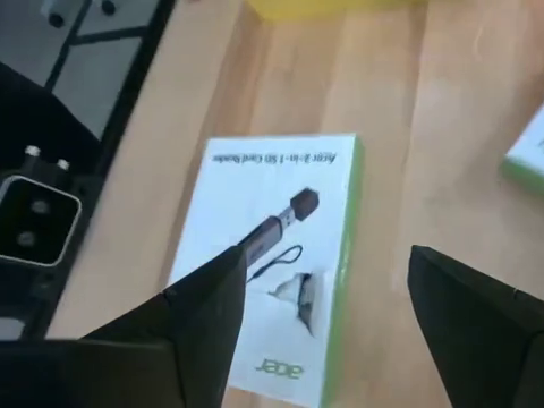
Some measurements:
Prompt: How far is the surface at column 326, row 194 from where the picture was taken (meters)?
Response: approximately 0.163 m

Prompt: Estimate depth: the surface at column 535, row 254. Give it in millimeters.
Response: approximately 134 mm

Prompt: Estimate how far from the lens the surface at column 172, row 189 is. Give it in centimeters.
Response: approximately 22.1 cm

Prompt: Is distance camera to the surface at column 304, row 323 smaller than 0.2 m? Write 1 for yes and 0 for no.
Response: 1

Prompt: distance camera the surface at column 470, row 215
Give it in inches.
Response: approximately 5.9 in

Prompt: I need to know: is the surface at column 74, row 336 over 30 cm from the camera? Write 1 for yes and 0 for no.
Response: 0

